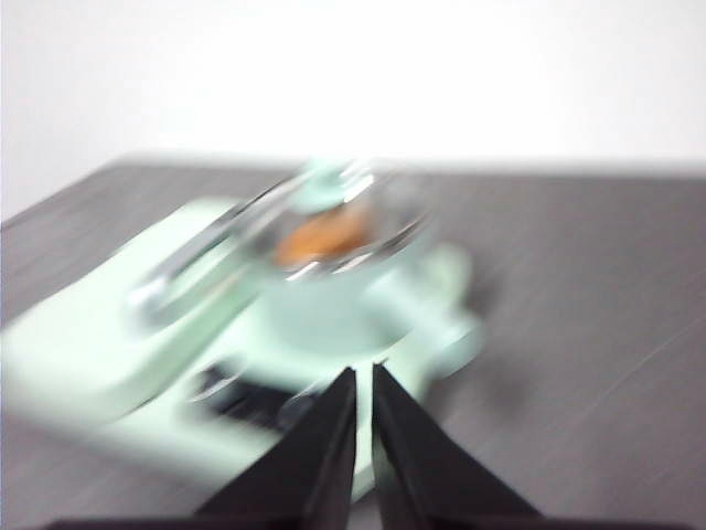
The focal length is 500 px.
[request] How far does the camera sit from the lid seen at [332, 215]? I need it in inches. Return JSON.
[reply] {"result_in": 15}
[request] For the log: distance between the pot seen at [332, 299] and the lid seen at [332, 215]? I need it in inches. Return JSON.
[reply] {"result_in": 3}
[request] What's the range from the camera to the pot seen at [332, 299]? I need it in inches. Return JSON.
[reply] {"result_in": 14}
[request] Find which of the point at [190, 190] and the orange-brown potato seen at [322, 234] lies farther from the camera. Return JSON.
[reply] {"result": "point at [190, 190]"}
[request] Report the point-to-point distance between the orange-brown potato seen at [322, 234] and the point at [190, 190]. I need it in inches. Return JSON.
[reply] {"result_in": 22}
